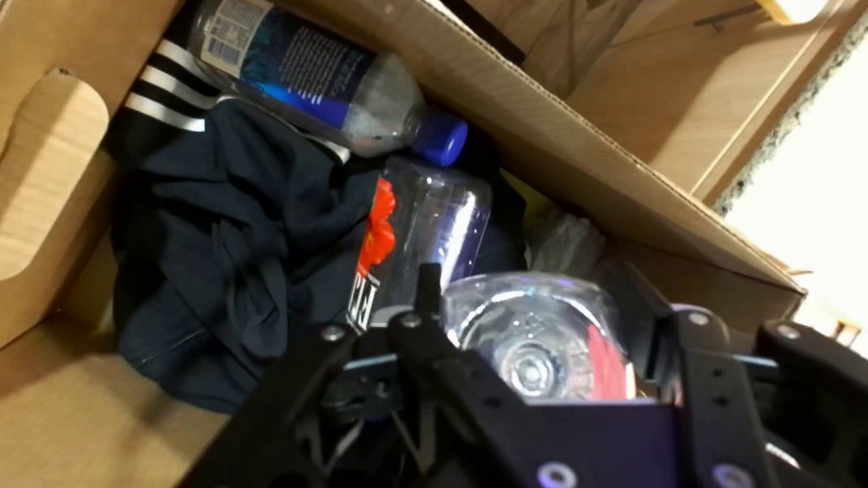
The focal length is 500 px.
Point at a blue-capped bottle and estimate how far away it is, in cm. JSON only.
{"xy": [305, 81], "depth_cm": 28.7}
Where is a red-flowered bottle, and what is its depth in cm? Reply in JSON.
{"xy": [434, 217], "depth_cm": 29.5}
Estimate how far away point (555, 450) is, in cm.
7.4
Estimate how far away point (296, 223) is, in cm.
32.6
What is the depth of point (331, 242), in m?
0.338
